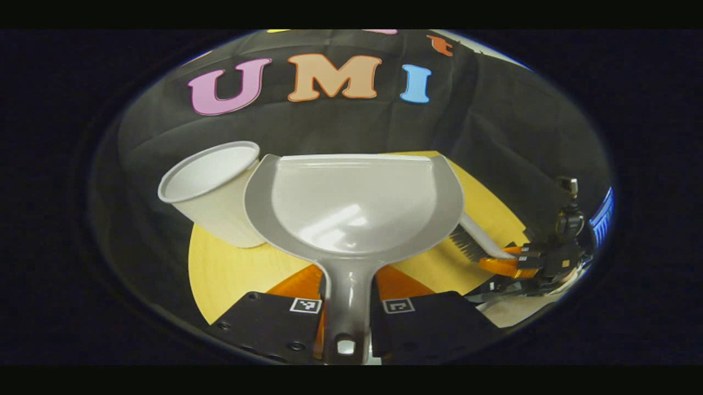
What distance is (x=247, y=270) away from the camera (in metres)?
0.29

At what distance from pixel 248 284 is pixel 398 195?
327 millimetres

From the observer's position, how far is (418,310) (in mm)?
62

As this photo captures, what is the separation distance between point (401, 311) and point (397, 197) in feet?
0.42

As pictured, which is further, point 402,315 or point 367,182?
point 367,182

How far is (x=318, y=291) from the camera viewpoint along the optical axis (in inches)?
3.55

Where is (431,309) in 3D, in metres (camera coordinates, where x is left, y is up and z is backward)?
(-0.038, -0.058, -0.061)

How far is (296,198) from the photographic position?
0.581 feet

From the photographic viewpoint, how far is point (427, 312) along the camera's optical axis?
2.33 inches

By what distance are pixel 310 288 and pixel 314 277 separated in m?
0.01

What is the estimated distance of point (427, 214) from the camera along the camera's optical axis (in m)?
0.16

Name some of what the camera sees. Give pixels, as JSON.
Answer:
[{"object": "grey plastic dustpan", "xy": [351, 206]}, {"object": "white ribbed paper-cup bin", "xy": [211, 192]}]

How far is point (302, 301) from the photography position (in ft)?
0.23

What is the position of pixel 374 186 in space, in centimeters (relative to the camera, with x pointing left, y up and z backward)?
(-2.4, 1.5, -17.9)

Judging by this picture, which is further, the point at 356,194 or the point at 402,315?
the point at 356,194

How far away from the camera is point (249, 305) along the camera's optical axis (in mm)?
60

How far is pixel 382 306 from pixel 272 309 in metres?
0.05
